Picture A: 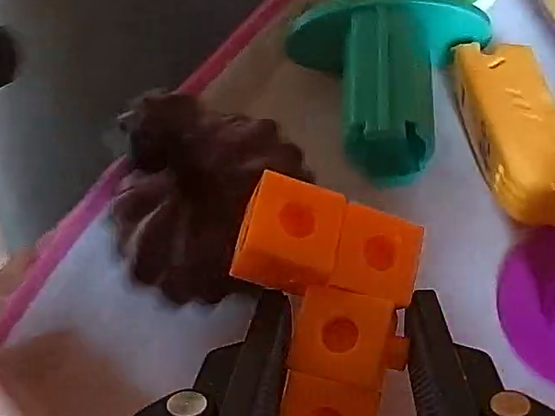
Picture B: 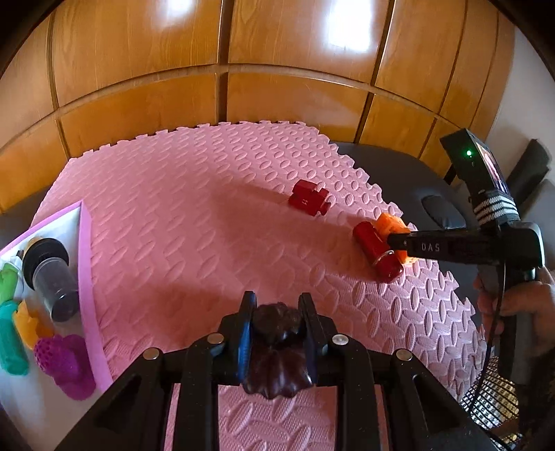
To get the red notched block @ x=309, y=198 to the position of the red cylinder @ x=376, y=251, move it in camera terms 63 mm to the right, 59 mm down and 38 mm back.
